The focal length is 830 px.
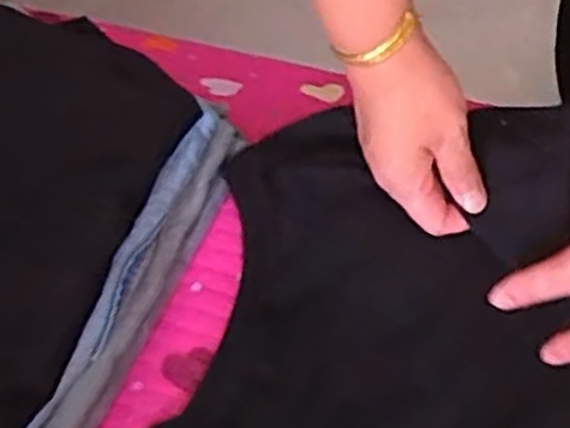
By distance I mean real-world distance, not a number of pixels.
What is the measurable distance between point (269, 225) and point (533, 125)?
0.604ft

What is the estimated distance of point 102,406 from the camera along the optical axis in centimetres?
55.0

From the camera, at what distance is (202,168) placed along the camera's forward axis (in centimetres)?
55.2

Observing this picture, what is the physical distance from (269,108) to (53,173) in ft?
0.613

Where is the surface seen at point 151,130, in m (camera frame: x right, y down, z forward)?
(-0.074, -0.050, 0.504)

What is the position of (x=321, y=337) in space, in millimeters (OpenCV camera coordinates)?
(26, 76, 535)

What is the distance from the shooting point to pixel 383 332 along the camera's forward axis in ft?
1.728

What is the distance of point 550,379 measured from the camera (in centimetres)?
49.2

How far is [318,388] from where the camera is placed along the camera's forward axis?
0.524 meters

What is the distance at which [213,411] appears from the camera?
1.735 ft

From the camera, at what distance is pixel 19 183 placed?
0.517 m

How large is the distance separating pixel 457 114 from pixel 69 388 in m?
0.276

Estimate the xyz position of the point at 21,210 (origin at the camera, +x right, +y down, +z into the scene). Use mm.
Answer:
(-146, -4, 512)

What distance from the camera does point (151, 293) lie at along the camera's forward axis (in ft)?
1.816

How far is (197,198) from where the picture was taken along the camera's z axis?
56.2cm
